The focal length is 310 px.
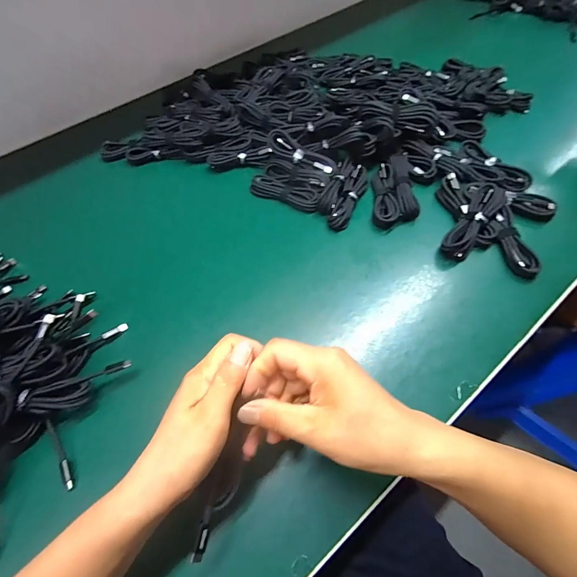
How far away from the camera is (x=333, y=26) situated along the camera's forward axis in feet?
2.661

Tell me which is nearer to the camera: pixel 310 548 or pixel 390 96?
pixel 310 548

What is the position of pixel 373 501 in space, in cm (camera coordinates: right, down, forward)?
(7.4, 18.4, 26.5)

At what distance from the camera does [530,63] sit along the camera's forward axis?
72.4 centimetres

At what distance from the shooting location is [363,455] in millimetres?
190

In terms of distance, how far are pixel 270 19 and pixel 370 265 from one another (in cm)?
76.4

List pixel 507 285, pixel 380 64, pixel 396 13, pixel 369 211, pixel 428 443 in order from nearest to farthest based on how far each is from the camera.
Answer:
pixel 428 443, pixel 507 285, pixel 369 211, pixel 380 64, pixel 396 13

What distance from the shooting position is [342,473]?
11.03 inches

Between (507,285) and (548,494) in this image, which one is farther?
(507,285)

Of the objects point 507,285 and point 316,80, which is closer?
point 507,285

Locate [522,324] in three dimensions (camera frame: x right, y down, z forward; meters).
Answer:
(0.256, 0.039, 0.336)

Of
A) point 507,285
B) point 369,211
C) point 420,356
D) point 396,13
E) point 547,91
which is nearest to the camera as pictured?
point 420,356

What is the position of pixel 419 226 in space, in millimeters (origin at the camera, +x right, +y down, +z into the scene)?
(178, -84, 418)

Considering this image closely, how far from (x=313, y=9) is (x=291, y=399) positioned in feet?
3.179

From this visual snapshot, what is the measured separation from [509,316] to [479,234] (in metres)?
0.110

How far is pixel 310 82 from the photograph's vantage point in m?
0.604

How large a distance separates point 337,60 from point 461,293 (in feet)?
1.847

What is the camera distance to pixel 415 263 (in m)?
0.397

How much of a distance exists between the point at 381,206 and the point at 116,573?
1.469 feet

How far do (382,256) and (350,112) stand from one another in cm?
25.9

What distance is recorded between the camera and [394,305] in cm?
38.4

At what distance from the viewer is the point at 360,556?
1.044ft

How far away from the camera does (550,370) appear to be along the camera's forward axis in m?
0.705
